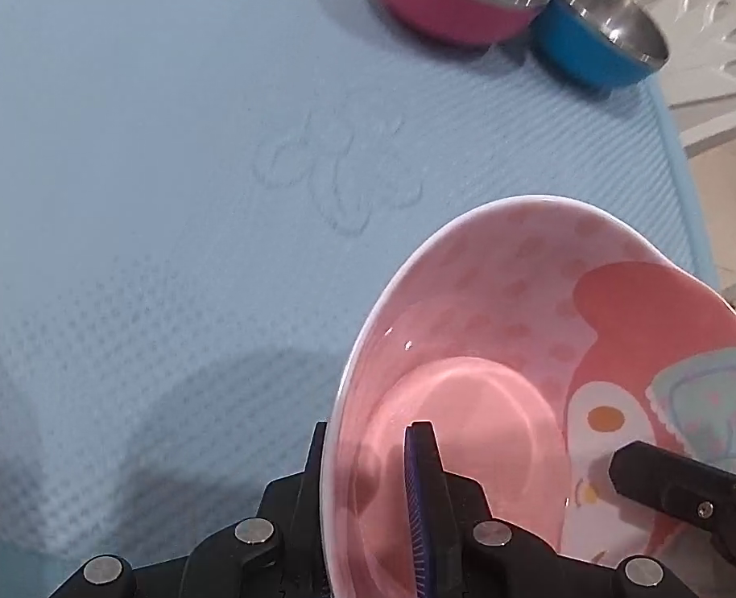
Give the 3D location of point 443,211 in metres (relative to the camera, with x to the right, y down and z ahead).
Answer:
(0.037, -0.044, 0.242)

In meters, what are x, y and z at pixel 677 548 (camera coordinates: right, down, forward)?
(0.097, 0.078, 0.118)

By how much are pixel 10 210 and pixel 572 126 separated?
0.336 metres

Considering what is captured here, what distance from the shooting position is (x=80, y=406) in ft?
0.521

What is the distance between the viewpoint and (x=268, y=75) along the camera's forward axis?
238 mm

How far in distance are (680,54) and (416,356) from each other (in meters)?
0.789

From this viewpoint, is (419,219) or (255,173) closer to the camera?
(255,173)

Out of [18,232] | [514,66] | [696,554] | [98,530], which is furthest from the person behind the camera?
[514,66]

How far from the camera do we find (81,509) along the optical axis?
14.6 centimetres

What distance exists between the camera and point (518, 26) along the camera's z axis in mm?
264

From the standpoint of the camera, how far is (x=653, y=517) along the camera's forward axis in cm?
13.0

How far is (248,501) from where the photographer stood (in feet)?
0.552

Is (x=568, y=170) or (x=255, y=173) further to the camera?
(x=568, y=170)

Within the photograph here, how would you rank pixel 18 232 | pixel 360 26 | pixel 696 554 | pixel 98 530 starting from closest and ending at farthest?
1. pixel 696 554
2. pixel 98 530
3. pixel 18 232
4. pixel 360 26

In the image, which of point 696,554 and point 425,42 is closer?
point 696,554

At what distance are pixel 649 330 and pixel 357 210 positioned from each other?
139mm

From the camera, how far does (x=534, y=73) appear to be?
314 mm

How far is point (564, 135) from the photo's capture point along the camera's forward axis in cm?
29.9

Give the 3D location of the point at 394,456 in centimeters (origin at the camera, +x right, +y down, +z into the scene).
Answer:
(0.8, 4.5, 13.7)

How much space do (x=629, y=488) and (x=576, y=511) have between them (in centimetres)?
2.3

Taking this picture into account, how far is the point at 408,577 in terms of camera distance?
0.123 meters

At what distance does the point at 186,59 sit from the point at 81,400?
0.177 meters

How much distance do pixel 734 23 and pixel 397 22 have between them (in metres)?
0.651
